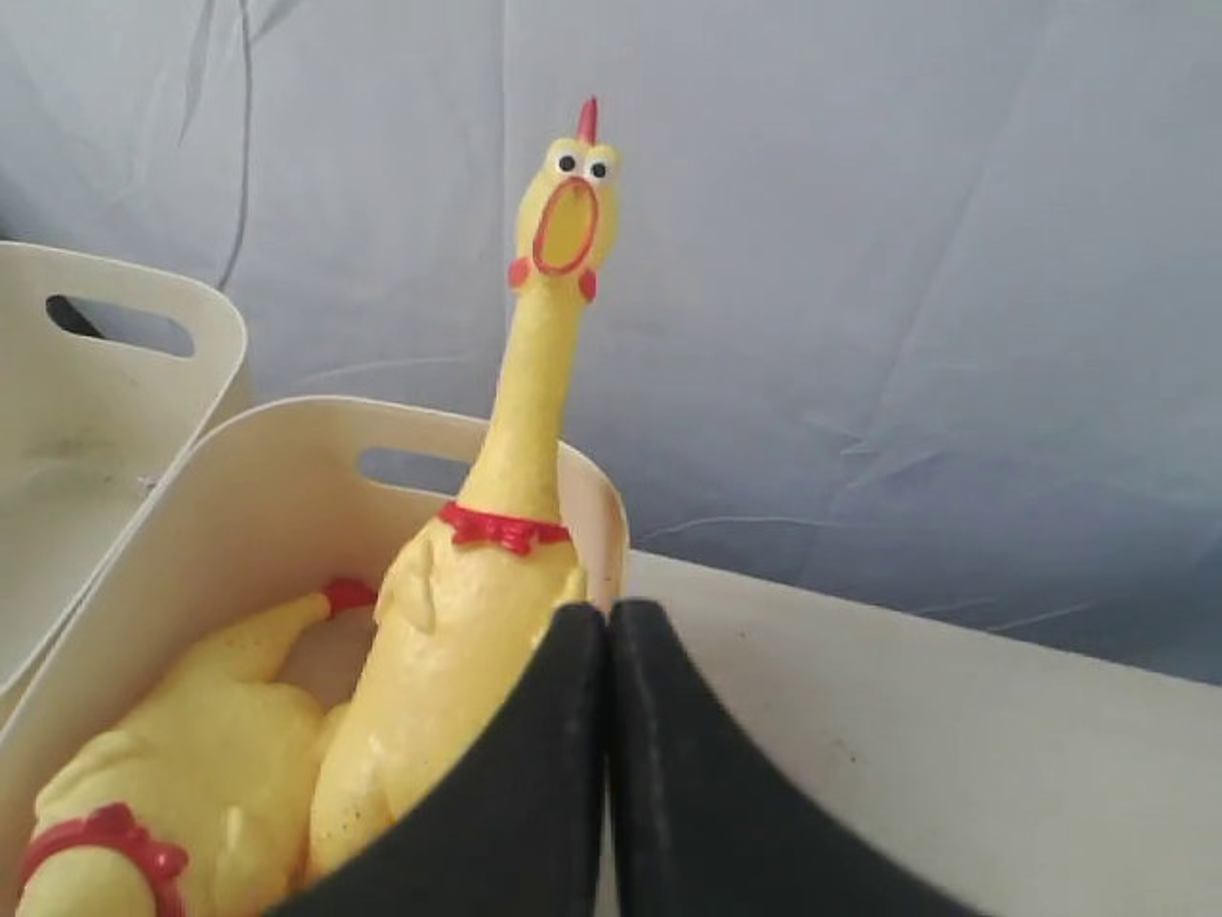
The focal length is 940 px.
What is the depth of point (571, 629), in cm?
10.6
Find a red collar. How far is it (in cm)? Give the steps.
Pixel: (510, 533)
Edge pixels: (442, 520), (552, 543)
Apparent size = √((552 − 442)² + (543 − 520)²) = 112 px
Physical size ≈ 4.1 cm
Depth = focal length × physical size ÷ apparent size = 940 × 4.1 ÷ 112 = 34.4 cm
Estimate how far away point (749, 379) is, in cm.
60.9
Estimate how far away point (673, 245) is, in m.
0.551
